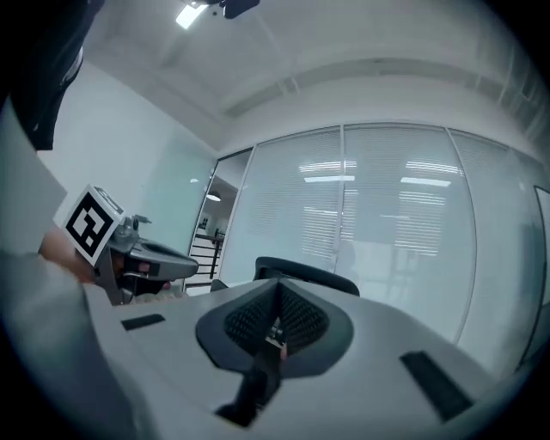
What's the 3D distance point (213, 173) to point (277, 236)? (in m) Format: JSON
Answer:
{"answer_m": 1.733}
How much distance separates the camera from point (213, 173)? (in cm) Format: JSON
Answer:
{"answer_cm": 205.8}
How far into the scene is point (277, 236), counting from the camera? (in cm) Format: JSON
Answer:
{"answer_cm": 108.7}
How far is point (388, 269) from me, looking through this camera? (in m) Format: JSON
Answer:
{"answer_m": 0.621}
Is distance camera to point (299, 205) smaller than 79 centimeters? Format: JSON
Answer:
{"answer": false}
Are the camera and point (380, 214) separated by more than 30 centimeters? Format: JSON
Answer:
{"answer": true}
